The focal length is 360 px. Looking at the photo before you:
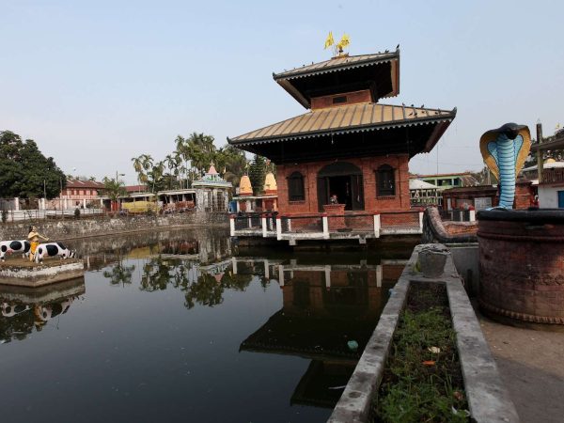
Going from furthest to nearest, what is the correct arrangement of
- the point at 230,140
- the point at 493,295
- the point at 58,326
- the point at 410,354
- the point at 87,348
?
the point at 230,140 > the point at 58,326 > the point at 87,348 > the point at 493,295 > the point at 410,354

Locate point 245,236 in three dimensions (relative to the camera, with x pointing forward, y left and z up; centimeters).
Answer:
(1840, 187, -128)

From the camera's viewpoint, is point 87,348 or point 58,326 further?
point 58,326

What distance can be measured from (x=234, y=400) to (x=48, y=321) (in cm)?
615

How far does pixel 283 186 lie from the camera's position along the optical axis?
63.1 ft

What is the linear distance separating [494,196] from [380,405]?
19961 millimetres

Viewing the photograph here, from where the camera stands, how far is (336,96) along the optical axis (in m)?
19.9

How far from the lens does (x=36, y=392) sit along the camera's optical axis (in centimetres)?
490

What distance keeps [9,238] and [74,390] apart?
2677 centimetres

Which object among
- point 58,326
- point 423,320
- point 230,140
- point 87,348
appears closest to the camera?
point 423,320

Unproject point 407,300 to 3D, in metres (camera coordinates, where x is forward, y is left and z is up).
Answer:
(5.53, -1.92, -1.36)

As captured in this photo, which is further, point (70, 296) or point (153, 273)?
point (153, 273)

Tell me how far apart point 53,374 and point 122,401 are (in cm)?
171

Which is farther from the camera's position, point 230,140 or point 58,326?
point 230,140

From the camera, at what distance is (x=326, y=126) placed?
1662 centimetres

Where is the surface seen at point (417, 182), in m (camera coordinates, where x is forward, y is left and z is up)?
(32.39, -12.14, 2.57)

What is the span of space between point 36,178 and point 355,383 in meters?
47.3

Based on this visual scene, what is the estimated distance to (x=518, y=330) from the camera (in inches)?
194

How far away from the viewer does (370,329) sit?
6.66 m

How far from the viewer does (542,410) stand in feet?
10.0

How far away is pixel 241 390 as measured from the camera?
15.5ft

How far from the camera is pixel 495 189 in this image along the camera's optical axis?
2012 cm

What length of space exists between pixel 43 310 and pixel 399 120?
14.0 m
